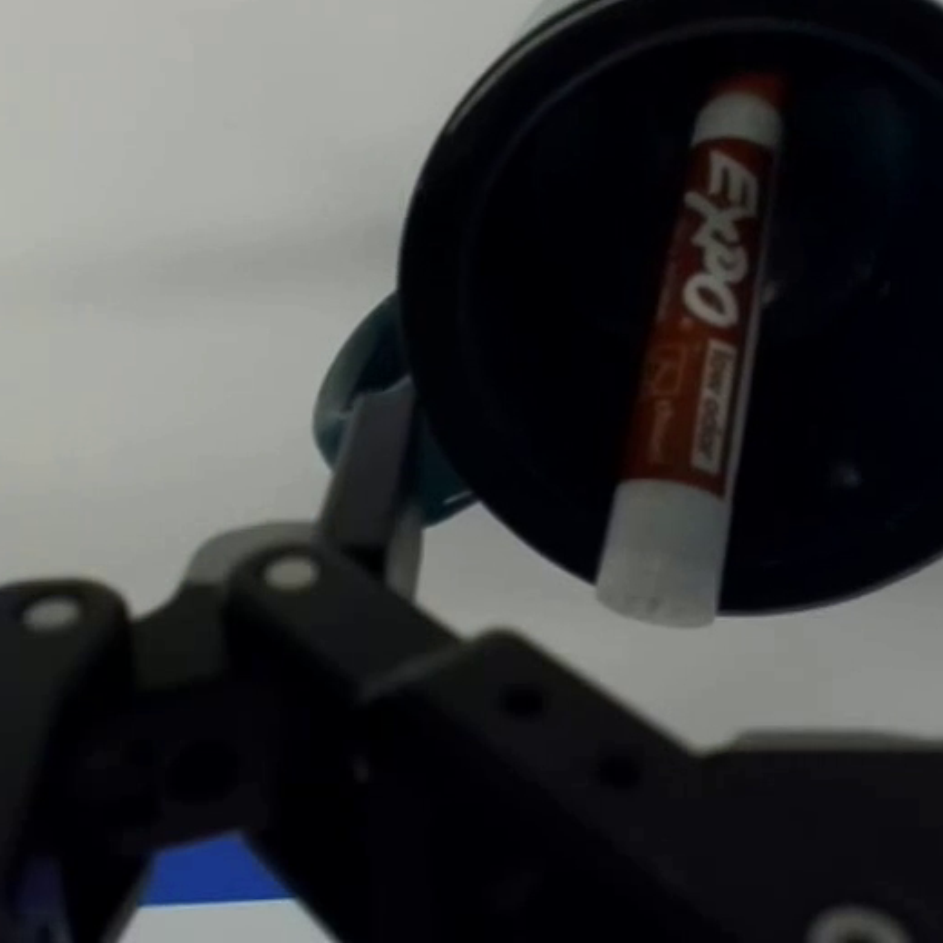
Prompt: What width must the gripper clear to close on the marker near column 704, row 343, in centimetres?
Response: 1.6 cm

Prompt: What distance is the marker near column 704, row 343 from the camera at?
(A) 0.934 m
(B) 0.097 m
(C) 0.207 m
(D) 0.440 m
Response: C

